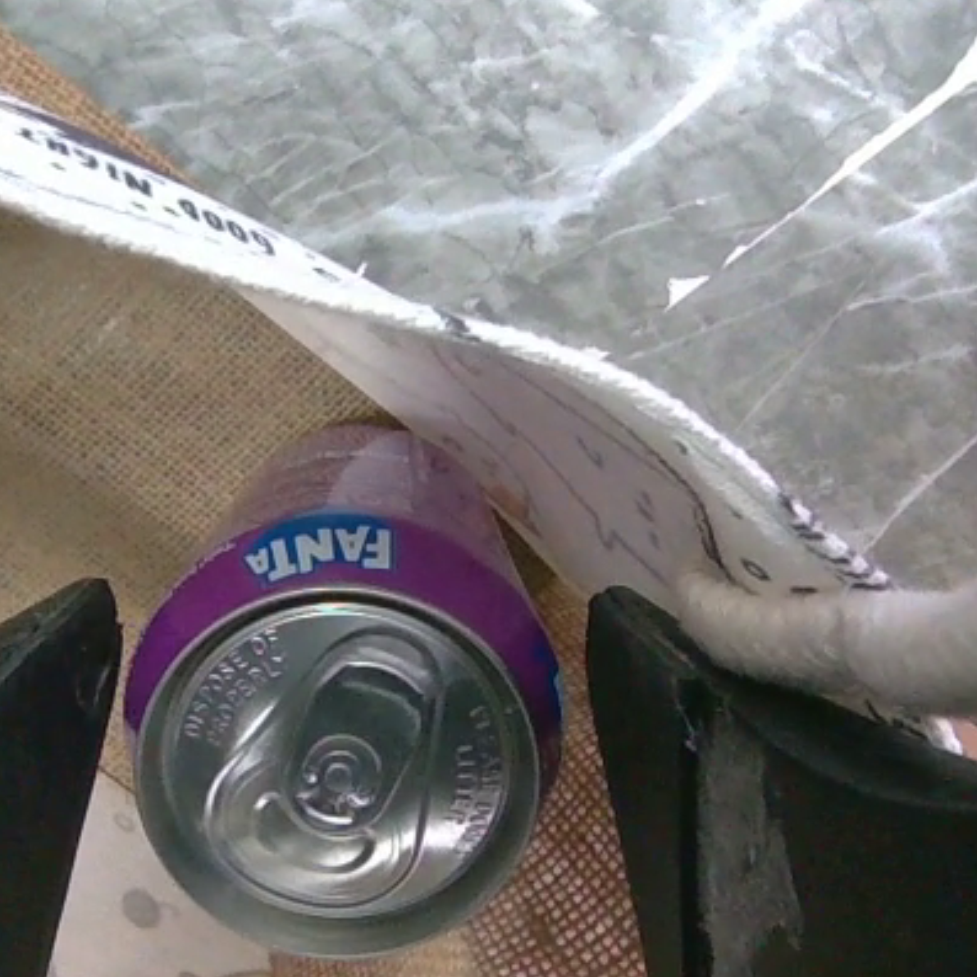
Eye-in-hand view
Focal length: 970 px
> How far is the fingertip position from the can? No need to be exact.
Around 0.03 meters.
